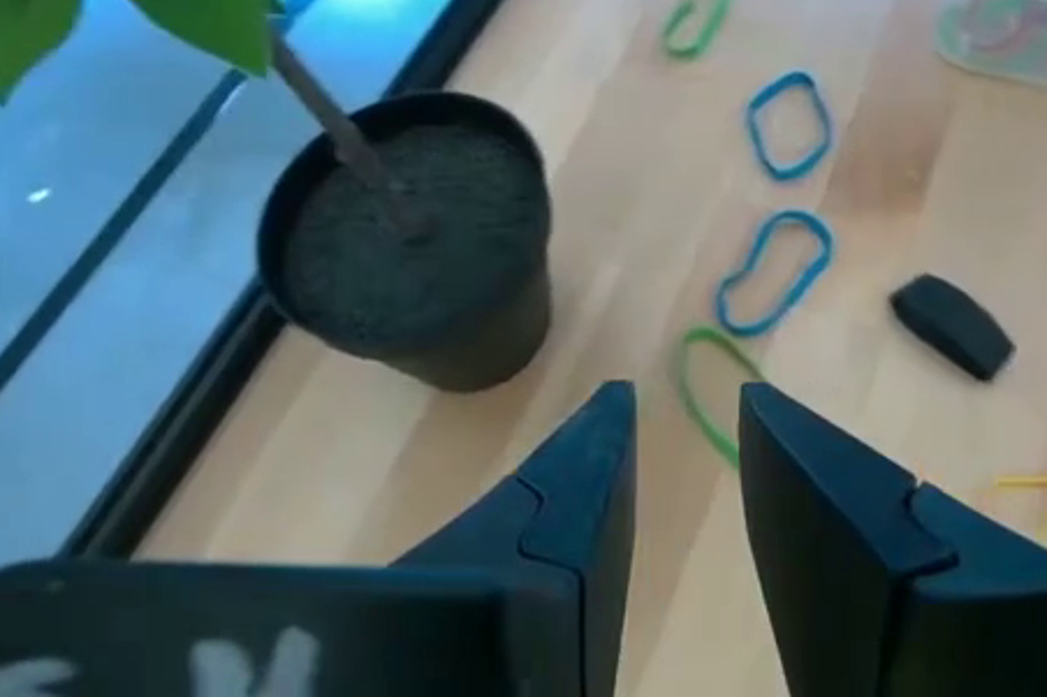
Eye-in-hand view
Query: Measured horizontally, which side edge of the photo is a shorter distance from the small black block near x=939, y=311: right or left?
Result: right
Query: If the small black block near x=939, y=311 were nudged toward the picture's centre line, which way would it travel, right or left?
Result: left
